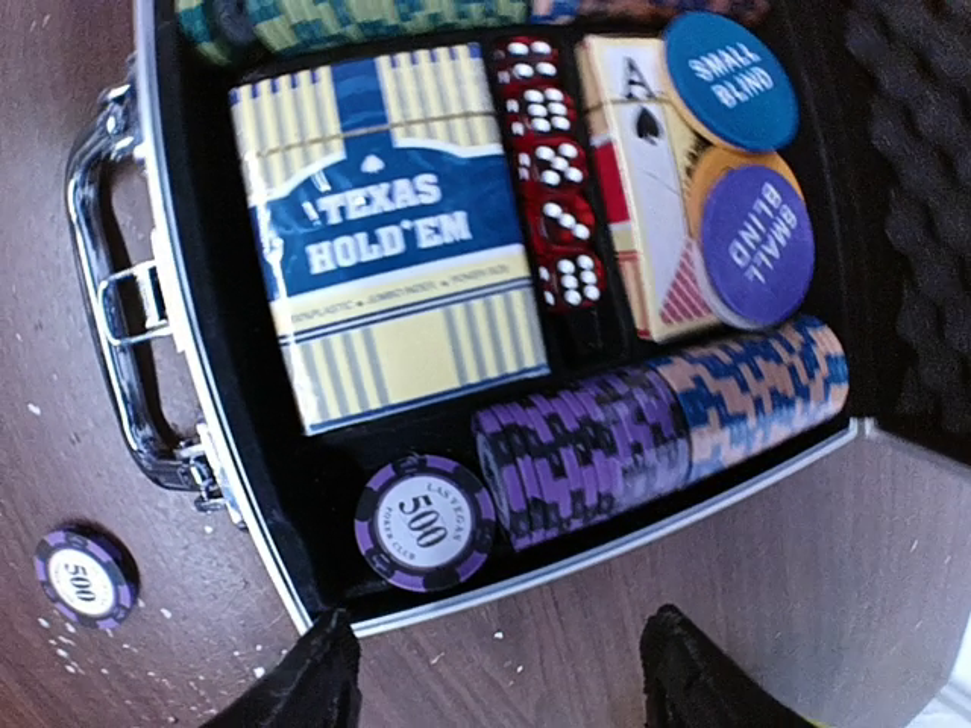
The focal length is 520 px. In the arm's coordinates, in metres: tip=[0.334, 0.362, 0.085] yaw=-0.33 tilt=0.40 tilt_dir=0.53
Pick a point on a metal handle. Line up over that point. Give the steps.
Metal handle: at (176, 466)
Where the gripper would land: (457, 543)
Error right in the picture ≈ -0.074 m
Error up in the picture ≈ 0.025 m
Picture right, in the arm's axes = (cos(yaw), sin(yaw)) = (cos(-0.33), sin(-0.33)) = (0.946, -0.324)
Picture up, in the arm's axes = (-sin(yaw), cos(yaw)) = (0.324, 0.946)
Move = error right × picture right + error up × picture up = -0.074 × (0.946, -0.324) + 0.025 × (0.324, 0.946) = (-0.062, 0.048) m
Target = tip + move = (0.334, 0.362) + (-0.062, 0.048) = (0.272, 0.410) m
Length of the move = √((-0.062)² + 0.048²) = 0.078 m
Lined up before the move (within 0.02 m)? 0.078 ≥ 0.02, so no
